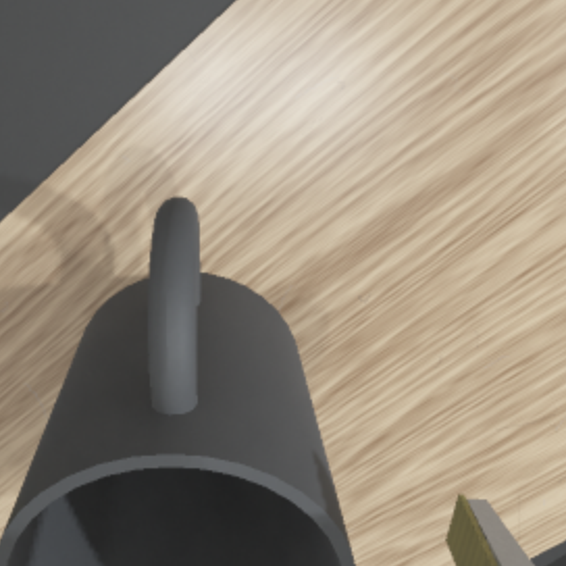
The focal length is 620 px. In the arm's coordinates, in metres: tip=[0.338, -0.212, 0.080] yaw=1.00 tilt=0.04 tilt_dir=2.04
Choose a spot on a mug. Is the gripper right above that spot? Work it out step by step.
Mug: pixel (173, 542)
Where the gripper would land: (209, 323)
Gap right in the image ≈ -0.010 m
Gap up in the image ≈ -0.060 m
Image right, in the arm's axes = (cos(yaw), sin(yaw)) = (cos(1.00), sin(1.00)) = (0.540, 0.841)
Image up, in the arm's axes = (-sin(yaw), cos(yaw)) = (-0.841, 0.540)
Move = gap right · image right + gap up · image up = -0.010 · (0.540, 0.841) + (-0.060) · (-0.841, 0.540) = (0.045, -0.041) m
New position = tip + move = (0.338, -0.212) + (0.045, -0.041) = (0.383, -0.253) m
Length of the move = √(0.045² + (-0.041)²) = 0.061 m
Lined up (within 0.02 m)? 0.061 ≥ 0.02, so no
